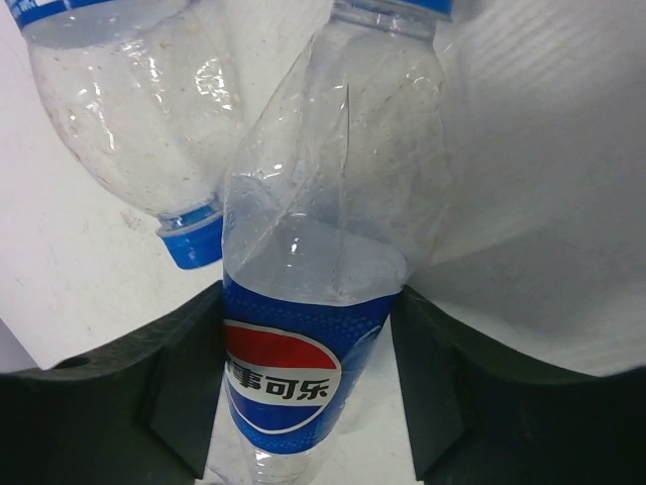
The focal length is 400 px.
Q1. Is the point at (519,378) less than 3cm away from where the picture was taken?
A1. no

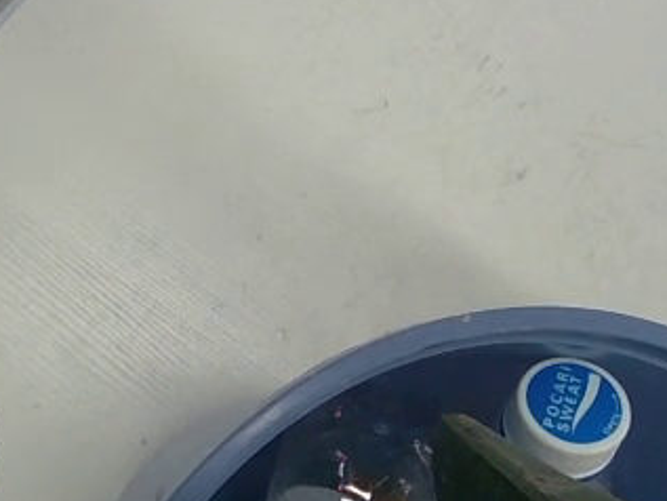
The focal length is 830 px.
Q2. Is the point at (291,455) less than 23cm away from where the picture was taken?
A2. no

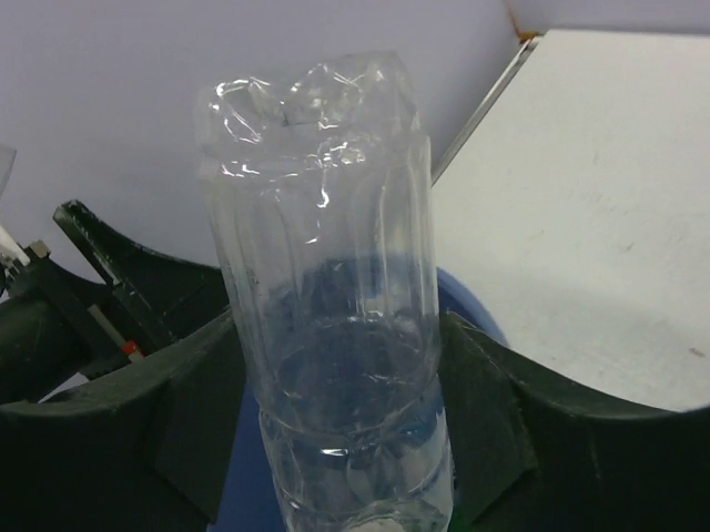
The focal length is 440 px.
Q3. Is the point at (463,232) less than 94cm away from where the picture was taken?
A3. yes

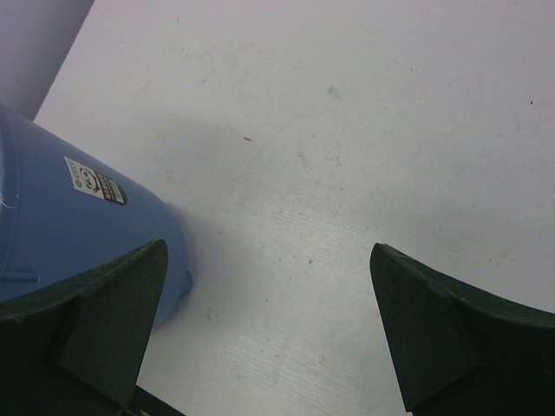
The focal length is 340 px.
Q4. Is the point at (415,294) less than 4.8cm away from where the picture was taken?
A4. no

